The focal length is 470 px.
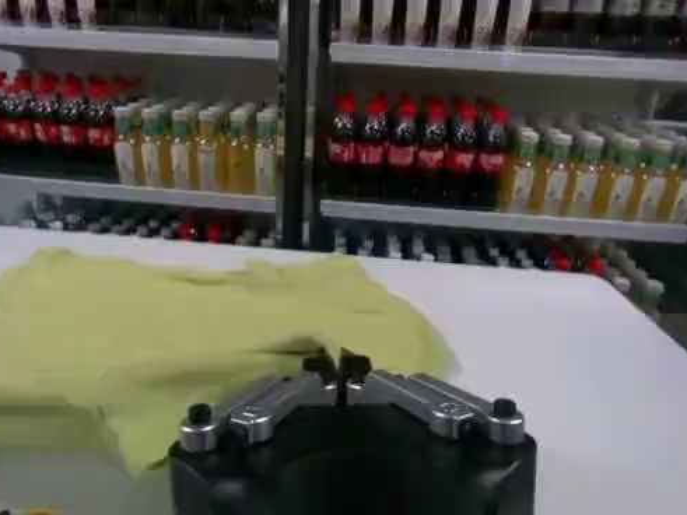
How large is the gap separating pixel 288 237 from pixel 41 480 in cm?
82.1

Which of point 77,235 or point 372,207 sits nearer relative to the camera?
point 77,235

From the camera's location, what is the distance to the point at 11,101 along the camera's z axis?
1122 millimetres

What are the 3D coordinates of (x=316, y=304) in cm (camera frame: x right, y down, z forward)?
(-3.0, 5.2, 51.5)

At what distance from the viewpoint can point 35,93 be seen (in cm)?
113.8

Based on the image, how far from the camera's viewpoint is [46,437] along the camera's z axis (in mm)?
303

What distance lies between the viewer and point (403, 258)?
1260mm

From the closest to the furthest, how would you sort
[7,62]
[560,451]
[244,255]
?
1. [560,451]
2. [244,255]
3. [7,62]

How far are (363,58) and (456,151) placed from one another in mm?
299

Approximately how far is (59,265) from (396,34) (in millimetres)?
857

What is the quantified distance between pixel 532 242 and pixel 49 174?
1306 mm

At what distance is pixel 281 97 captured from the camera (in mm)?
973

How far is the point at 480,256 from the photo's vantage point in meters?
1.289

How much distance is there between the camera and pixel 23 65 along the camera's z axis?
138.7 centimetres

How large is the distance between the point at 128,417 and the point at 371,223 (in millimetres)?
1095

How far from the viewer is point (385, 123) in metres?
1.095

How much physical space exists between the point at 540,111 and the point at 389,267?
956 mm

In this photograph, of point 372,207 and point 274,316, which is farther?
point 372,207

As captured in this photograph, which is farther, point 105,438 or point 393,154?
point 393,154

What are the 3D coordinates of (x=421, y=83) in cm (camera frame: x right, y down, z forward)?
(21.6, -48.1, 129.9)

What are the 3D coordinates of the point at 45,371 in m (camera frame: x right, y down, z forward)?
(-0.240, 0.092, 0.359)

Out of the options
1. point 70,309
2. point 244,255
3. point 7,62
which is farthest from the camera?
point 7,62

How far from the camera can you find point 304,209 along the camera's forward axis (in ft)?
3.542
